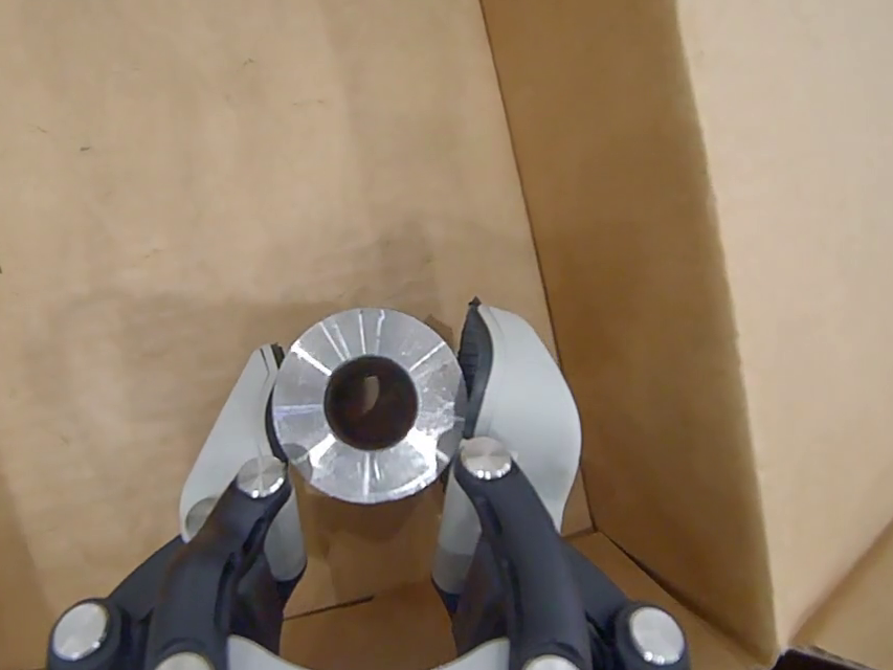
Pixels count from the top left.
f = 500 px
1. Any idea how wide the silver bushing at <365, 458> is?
About 0.038m across.
